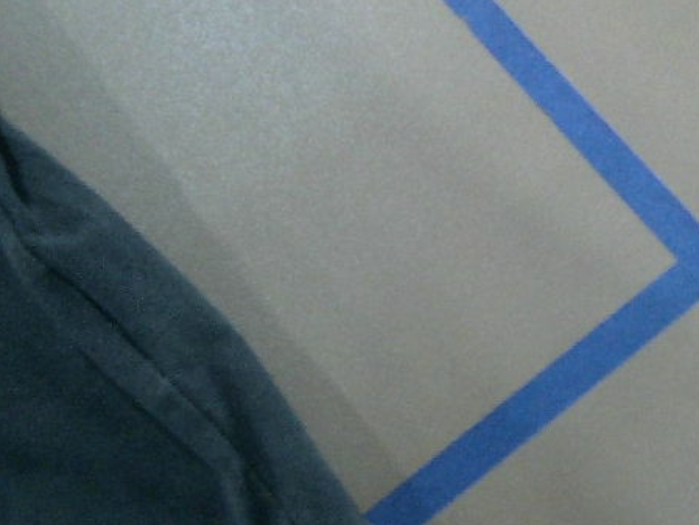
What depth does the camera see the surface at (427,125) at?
7.2 in

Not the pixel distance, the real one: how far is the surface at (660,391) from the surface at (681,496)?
0.9 in

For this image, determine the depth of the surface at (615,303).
6.6 in

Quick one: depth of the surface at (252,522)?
6.3 in

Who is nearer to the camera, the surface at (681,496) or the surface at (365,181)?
the surface at (681,496)

